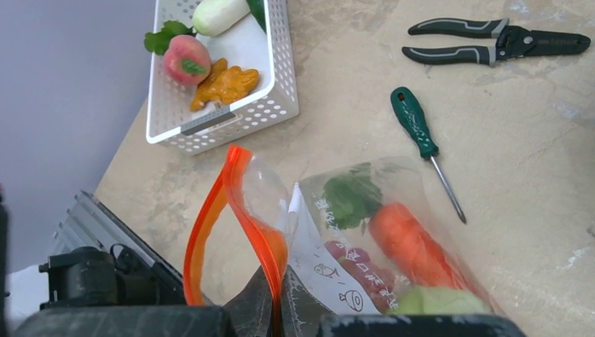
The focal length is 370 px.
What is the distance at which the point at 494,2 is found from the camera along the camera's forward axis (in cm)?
42.5

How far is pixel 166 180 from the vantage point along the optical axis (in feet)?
1.914

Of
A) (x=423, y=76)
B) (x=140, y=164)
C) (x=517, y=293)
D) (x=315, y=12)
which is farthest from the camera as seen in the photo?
(x=140, y=164)

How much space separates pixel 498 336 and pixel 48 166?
29.12 inches

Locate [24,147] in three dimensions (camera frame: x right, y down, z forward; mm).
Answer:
(-446, -35, 581)

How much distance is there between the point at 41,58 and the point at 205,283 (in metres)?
0.430

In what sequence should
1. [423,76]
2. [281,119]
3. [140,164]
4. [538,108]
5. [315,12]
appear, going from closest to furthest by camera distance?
[538,108] < [423,76] < [281,119] < [315,12] < [140,164]

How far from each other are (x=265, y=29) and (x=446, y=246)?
0.383m

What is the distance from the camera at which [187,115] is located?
581mm

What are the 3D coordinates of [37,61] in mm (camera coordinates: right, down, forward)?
(-402, -166, 554)

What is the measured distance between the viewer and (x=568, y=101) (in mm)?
357

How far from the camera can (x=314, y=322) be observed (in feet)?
0.267

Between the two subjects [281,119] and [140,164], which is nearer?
[281,119]

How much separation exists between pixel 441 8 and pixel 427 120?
14.8cm

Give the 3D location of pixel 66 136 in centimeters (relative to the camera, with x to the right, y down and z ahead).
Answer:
(-40.3, -5.5, 62.7)

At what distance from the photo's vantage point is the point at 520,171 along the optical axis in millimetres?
355

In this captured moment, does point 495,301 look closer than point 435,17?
Yes

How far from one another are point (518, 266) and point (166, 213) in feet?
1.504

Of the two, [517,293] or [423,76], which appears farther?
[423,76]

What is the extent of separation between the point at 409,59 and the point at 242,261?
1.056 feet

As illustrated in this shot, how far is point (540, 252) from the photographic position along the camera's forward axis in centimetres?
32.6

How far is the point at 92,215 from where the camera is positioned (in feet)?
2.096

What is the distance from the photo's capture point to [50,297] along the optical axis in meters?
0.381
